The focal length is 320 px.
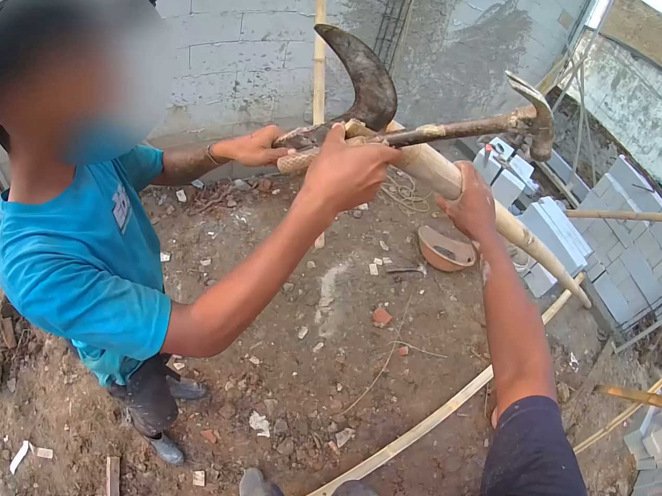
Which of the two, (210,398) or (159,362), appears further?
(210,398)

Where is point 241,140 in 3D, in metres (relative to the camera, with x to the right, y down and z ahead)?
(-0.146, -0.179, 0.498)

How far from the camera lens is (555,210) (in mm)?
2126

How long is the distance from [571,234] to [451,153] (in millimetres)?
1380

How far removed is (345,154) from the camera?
0.336m

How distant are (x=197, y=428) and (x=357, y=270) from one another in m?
1.197

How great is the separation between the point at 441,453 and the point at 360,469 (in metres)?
0.446

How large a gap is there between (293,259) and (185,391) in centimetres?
115.9

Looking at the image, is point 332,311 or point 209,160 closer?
point 209,160

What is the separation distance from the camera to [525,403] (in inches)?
11.08

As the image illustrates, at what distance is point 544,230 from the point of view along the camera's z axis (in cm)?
206.2

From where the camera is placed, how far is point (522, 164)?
2.269 m

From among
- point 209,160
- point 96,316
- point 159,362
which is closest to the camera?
point 96,316

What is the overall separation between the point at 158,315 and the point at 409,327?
152.7 centimetres

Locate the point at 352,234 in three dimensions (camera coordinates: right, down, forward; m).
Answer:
(0.136, -0.083, 1.997)

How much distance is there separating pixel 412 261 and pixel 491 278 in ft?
4.911

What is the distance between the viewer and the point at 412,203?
2.360 meters

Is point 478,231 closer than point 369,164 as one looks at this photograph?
No

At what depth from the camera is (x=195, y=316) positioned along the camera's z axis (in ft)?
1.121

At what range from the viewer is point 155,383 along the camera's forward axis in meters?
0.676

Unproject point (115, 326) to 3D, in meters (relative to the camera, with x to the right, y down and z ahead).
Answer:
(-0.248, 0.086, 0.302)

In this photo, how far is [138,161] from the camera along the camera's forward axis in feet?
1.713

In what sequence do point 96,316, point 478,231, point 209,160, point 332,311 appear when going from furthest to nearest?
point 332,311 > point 209,160 > point 478,231 > point 96,316
